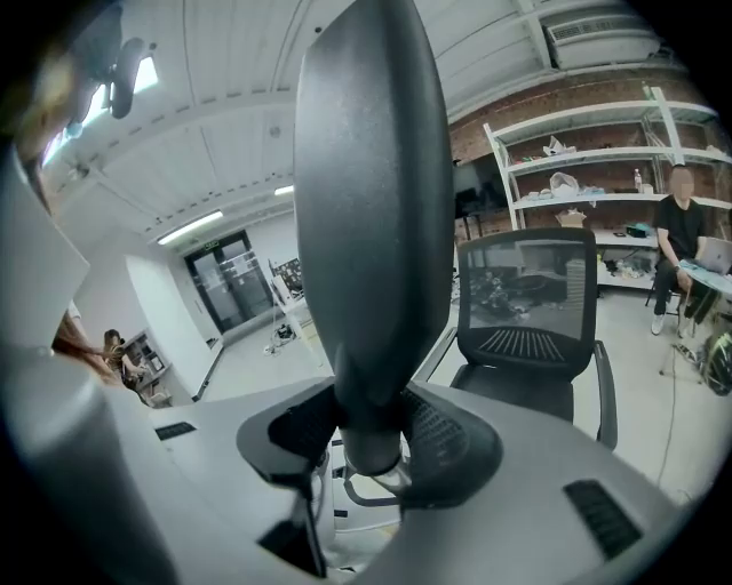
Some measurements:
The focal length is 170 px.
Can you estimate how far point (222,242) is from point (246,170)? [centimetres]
About 286.8 centimetres apart.
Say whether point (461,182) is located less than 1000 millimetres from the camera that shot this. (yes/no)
no
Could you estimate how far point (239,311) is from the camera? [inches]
Somewhere near 177.2 inches.
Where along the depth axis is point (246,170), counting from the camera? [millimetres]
2186 millimetres.
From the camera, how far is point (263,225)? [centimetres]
446.8 centimetres or so.
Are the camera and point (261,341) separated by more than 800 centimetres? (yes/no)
no
